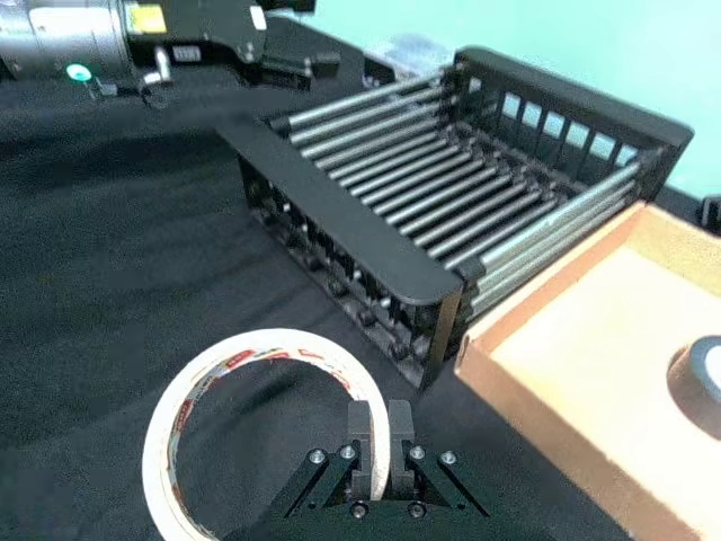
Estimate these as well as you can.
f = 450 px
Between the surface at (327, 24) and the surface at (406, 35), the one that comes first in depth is the surface at (406, 35).
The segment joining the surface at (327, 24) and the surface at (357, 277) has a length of 23.2 inches.
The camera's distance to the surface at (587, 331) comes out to 11.6 inches.
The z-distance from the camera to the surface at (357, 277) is 12.1 inches.
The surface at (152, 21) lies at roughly 12.3 inches from the camera.
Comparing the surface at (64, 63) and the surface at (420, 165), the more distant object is the surface at (420, 165).
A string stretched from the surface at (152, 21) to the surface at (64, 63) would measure 2.6 inches.
